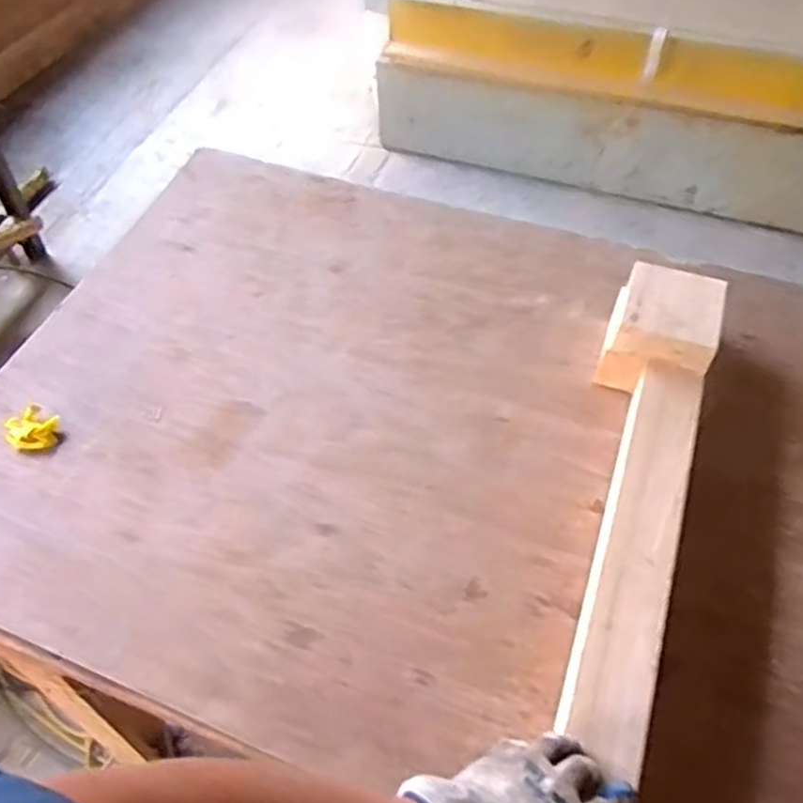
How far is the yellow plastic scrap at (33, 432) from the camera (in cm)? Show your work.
Edge pixels: (4, 432), (61, 432)
Physical size ≈ 7.1 cm
Size in the image = 61 - 4 = 57 px
Focal length ≈ 740 px
Depth = focal length * physical size / size in the image = 740 * 7.1 / 57 = 92.2 cm
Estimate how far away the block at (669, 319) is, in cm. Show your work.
Edge pixels: (662, 265), (631, 393)
Physical size ≈ 16.0 cm
Size in the image = sqrt((662 - 631)^2 + (393 - 265)^2) = 132 px
Depth = focal length * physical size / size in the image = 740 * 16.0 / 132 = 89.7 cm
